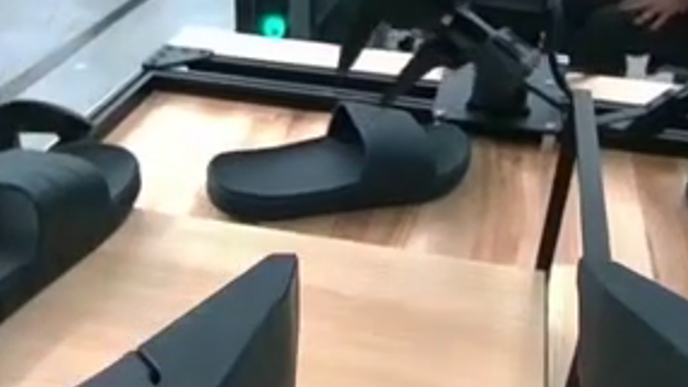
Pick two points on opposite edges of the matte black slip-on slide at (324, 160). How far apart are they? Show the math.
Physical span ≈ 24.1 cm
Endpoints: (208, 174), (468, 143)
Span in the image = √((468 − 208)² + (174 − 143)²) = 262 px
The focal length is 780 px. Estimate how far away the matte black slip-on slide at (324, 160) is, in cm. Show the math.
Distance from the camera = focal length × physical span ÷ span in the image = 780 × 24.1 ÷ 262 = 71.7 cm
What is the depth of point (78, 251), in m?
0.508
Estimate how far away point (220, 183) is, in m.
0.645
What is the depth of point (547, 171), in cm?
74.5
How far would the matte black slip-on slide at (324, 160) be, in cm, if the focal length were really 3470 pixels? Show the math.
Distance from the camera = focal length × physical span ÷ span in the image = 3470 × 24.1 ÷ 262 = 319.2 cm
